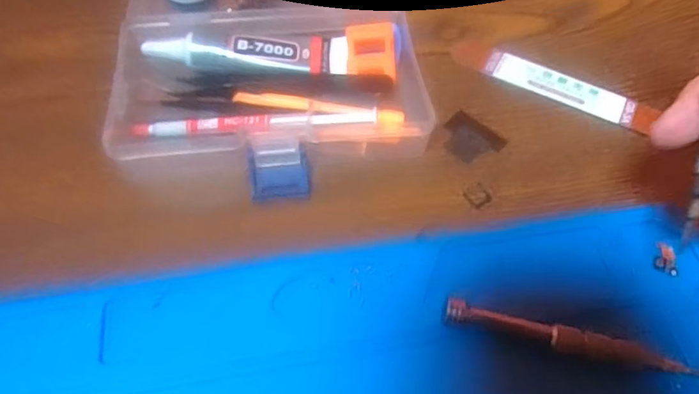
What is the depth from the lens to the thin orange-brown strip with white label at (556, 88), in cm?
27.4
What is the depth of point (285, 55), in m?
0.257
